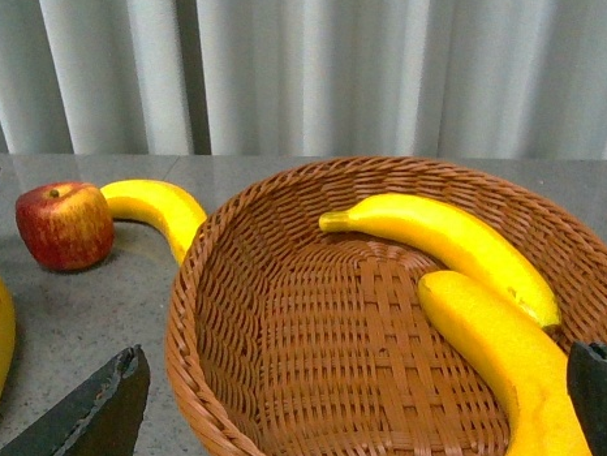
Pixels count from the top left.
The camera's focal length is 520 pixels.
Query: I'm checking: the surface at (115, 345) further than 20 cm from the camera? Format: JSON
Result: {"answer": true}
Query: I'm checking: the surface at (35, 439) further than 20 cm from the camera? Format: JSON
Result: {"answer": false}
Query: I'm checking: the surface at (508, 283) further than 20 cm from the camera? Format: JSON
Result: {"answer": true}
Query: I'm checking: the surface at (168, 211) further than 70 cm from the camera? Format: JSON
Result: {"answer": false}
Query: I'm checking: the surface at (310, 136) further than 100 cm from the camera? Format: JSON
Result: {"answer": false}
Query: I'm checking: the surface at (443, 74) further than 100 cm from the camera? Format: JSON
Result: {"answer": false}
